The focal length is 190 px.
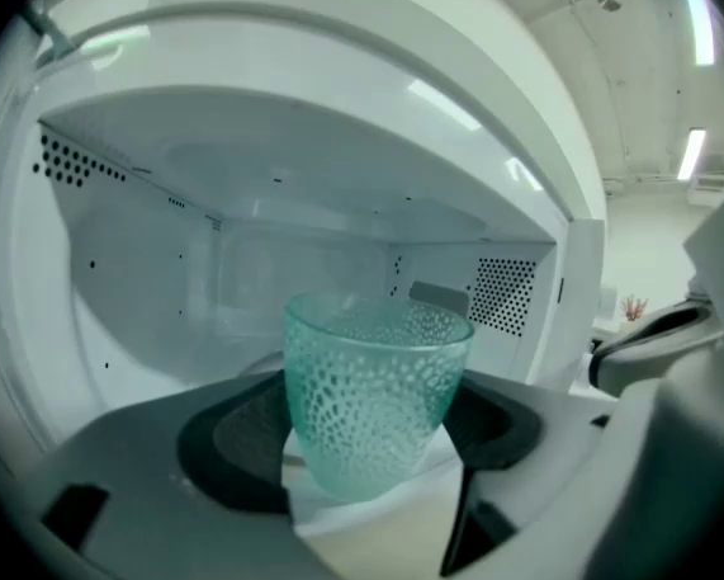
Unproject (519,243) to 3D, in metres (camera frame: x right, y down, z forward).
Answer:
(0.138, -0.040, 0.135)

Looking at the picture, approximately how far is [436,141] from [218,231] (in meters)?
0.290

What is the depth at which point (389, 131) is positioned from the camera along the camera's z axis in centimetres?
4.6

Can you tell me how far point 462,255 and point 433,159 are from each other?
16.8 centimetres

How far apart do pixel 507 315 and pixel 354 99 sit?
18.9cm

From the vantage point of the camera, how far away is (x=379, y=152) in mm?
61

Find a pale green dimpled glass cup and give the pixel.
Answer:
[373, 392]

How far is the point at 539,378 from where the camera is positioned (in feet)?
0.413

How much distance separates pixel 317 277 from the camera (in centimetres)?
29.3

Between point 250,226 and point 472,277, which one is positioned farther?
point 250,226

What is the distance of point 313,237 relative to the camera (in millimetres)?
280

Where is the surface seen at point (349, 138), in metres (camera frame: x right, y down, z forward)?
(-0.005, -0.050, 0.052)

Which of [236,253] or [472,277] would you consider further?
[236,253]

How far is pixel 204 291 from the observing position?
0.223m

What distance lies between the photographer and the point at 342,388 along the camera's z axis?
5.3 cm

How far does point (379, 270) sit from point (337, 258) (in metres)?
0.079

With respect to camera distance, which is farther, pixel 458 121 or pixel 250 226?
pixel 250 226

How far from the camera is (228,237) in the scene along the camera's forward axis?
0.777ft
